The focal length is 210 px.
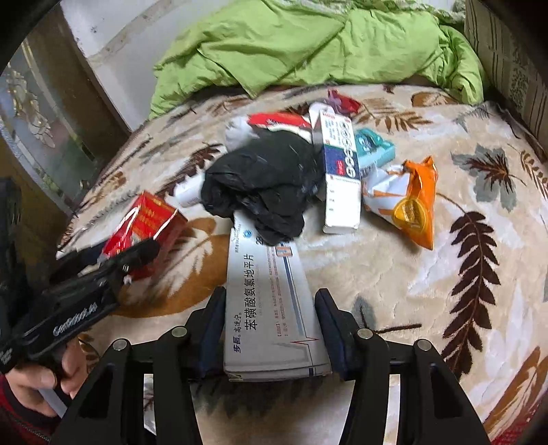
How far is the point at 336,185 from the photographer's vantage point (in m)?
0.16

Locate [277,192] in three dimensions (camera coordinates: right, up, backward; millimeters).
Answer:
(5, 30, -145)

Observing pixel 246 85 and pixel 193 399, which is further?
pixel 246 85

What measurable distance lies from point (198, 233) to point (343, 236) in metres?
0.15

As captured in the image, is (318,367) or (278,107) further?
(278,107)

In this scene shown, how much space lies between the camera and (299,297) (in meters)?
0.12

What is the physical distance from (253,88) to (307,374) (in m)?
0.54

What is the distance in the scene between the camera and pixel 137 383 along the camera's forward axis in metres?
0.05

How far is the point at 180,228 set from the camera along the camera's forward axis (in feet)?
0.59

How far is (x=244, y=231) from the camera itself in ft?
0.50

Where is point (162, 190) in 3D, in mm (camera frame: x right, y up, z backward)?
(-166, 71, -292)

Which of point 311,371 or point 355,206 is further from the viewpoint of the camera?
point 355,206

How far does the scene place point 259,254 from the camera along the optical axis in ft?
0.47

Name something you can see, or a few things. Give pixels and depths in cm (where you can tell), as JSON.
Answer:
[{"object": "orange snack bag", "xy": [411, 202], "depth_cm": 12.4}, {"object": "crumpled black plastic bag", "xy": [264, 185], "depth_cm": 13.8}, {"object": "teal packet", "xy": [373, 147], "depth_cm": 20.2}, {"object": "green duvet", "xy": [308, 45]}, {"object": "long white medicine box", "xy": [271, 308], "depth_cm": 10.8}]

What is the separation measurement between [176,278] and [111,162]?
65.0 cm

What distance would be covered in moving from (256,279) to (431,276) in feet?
0.43

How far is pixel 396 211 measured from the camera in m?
0.14

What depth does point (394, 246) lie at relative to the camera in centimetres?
14.9
